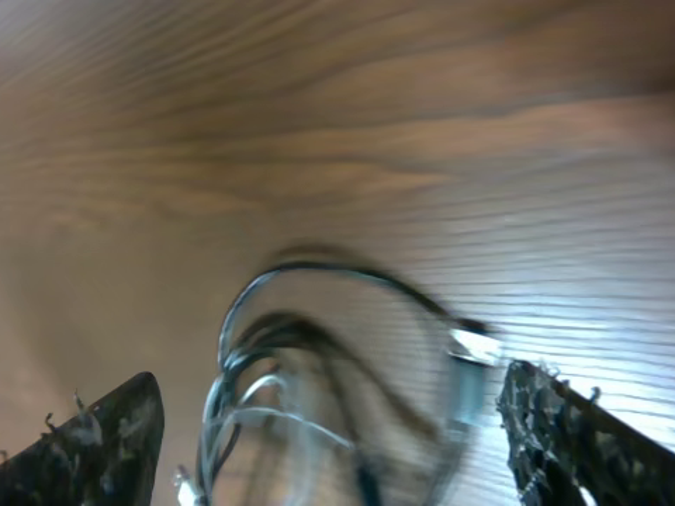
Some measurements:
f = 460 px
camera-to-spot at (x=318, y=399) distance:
24.9 cm
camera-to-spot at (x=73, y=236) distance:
38.0 cm
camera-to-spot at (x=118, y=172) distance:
31.4 cm
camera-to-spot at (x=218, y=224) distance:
26.3 cm
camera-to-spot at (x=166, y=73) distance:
25.8 cm
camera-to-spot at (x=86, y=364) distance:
43.3 cm
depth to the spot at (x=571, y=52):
14.3 cm
